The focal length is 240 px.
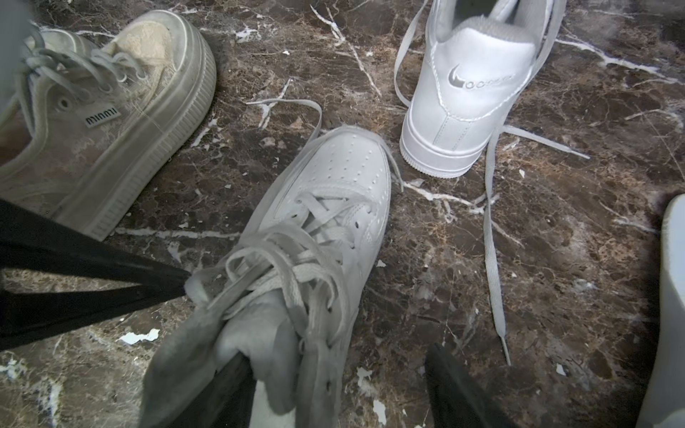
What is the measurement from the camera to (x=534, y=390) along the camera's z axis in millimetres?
175

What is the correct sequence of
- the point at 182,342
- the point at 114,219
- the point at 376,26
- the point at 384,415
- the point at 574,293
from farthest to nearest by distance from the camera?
the point at 376,26 > the point at 114,219 > the point at 574,293 > the point at 384,415 > the point at 182,342

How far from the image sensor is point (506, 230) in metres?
0.215

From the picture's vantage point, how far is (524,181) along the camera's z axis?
23.1 cm

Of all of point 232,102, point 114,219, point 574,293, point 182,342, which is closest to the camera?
point 182,342

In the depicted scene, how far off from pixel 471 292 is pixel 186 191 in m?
0.273

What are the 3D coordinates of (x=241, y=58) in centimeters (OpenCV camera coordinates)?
(-11.8, -18.3, 29.1)

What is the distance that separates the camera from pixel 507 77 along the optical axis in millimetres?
141

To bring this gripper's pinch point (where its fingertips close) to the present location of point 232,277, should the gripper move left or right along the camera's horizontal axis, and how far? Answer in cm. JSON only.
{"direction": "left", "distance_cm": 4.9}

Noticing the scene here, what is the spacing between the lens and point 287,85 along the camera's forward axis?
0.904 feet

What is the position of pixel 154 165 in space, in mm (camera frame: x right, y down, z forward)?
(-180, -50, 234)

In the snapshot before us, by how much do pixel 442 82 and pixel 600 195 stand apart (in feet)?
0.650

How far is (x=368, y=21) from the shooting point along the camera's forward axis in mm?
309

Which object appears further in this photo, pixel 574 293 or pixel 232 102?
pixel 232 102

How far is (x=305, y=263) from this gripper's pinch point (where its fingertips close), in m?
0.039

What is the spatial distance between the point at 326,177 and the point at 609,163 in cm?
28.3

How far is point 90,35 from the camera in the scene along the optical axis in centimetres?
31.0

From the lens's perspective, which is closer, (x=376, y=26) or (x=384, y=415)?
(x=384, y=415)

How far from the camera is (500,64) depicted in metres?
0.135

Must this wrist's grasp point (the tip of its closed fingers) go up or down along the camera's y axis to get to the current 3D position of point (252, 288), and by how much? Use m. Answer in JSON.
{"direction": "up", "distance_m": 0.023}

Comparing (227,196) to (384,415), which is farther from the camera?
(227,196)

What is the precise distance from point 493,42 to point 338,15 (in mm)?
258

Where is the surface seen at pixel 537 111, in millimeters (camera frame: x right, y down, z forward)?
(213, -109, 257)

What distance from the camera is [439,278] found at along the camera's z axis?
0.665 feet

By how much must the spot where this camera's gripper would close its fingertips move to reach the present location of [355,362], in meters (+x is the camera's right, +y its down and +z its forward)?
(0.012, 0.051, 0.088)

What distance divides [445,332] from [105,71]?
33.6 cm

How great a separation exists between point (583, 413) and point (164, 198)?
1.242 ft
